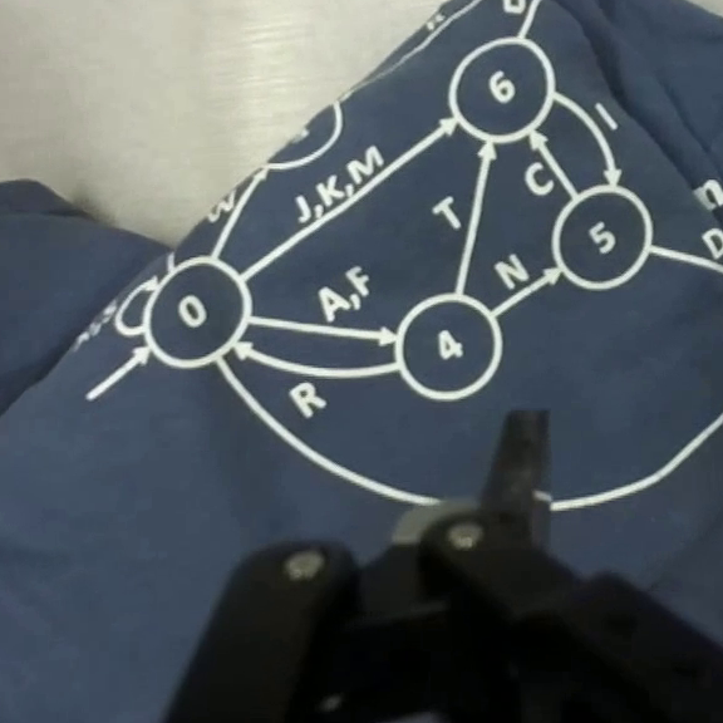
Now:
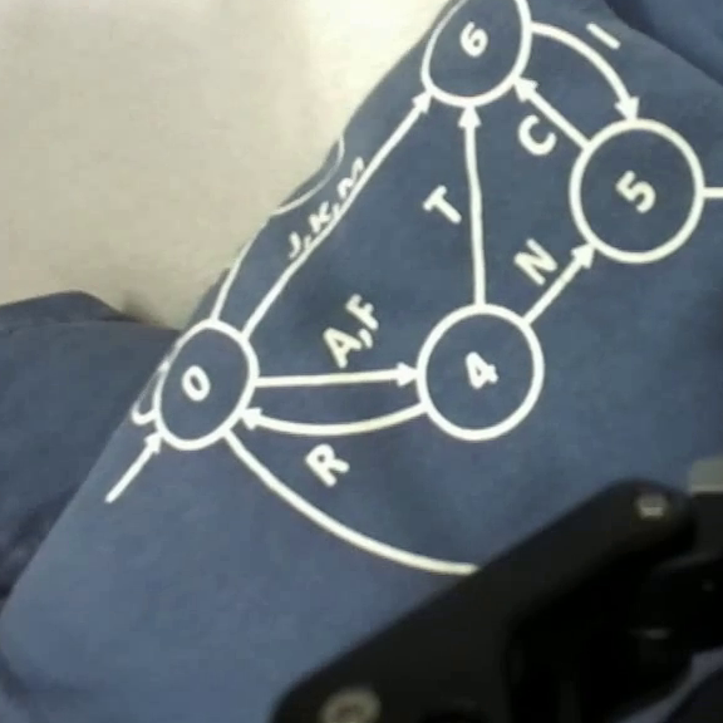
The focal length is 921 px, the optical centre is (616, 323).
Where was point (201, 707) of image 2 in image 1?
[165, 561]
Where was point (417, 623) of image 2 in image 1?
on the gripper
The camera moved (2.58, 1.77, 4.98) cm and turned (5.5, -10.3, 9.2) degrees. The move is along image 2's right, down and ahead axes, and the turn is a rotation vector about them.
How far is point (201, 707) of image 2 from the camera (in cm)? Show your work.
Same point in image 1: (165, 561)
Lens distortion: small
Corrected for the turn = (165, 561) rotated by (-5.5, 10.3, -9.2) degrees = (392, 694)
Parallax in x = 392 - 201 = 191 px
Pixels from centre = 392 - 616 = -224 px
Depth = (focal length × move right - pixels from centre × move ahead) / parallax = (921 × 2.58 - (-224) × 4.98) / 191 = (2376.18 - (-1115.52)) / 191 = 3491.7 / 191 = 18.3 cm
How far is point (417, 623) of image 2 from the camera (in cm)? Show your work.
Same point in image 1: it moves with the camera, so can't triangulate
Depth ≈ 9.8 cm
